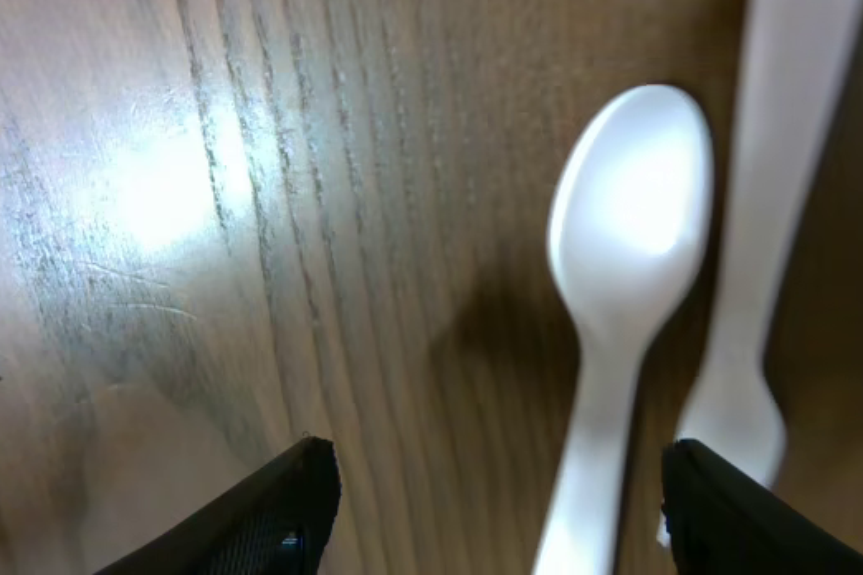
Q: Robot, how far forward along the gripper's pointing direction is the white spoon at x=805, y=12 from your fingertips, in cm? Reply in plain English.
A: About 5.3cm along the axis.
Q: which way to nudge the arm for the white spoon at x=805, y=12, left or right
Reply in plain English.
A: It's right for the white spoon at x=805, y=12.
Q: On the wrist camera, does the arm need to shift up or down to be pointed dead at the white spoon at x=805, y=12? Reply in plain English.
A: Move up in the image.
